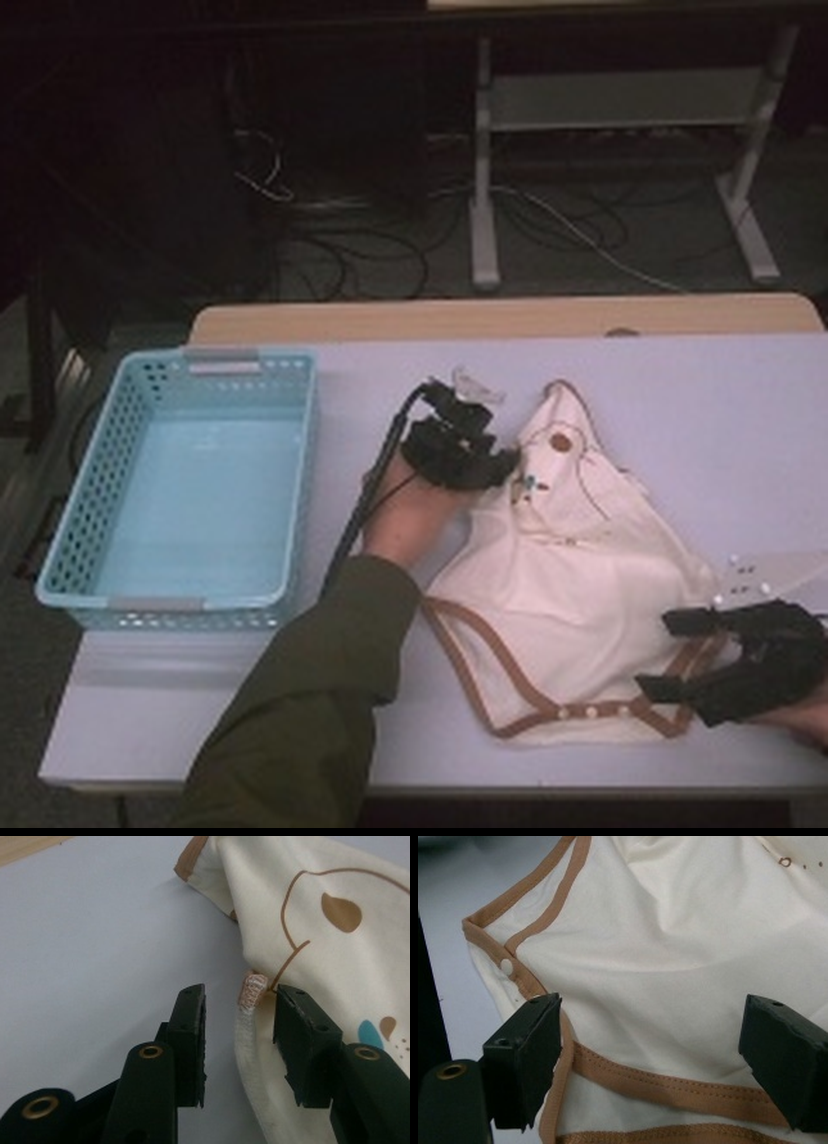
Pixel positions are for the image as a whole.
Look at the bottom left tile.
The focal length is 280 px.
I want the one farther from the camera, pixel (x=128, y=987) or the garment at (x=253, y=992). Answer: I'd go with pixel (x=128, y=987).
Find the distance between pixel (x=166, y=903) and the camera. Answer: 19.1 centimetres or so.
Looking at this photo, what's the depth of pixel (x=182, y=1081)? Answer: 8.0 centimetres or so.
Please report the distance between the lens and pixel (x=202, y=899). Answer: Roughly 19.2 centimetres.
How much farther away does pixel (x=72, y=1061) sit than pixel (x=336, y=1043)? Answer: I'd say 7.1 centimetres.
